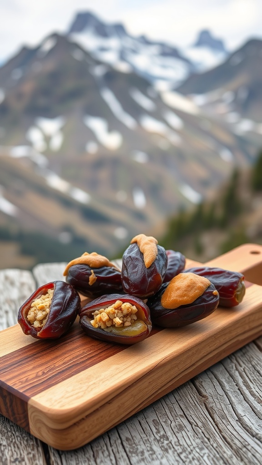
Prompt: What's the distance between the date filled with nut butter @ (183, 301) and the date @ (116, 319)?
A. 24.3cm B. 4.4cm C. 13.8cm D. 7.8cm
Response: B

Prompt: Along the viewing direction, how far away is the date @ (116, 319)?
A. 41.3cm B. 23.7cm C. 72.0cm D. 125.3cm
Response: A

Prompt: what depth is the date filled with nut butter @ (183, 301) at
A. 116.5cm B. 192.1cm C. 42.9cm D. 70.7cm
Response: C

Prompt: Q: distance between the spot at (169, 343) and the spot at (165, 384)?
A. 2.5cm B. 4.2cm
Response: A

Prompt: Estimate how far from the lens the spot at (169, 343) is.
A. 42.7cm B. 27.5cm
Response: A

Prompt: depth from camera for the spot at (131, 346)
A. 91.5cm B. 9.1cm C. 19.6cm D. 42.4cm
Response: D

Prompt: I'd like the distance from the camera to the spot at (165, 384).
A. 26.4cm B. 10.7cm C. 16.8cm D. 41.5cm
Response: D

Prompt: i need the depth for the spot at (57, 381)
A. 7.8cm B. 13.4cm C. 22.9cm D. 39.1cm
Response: D

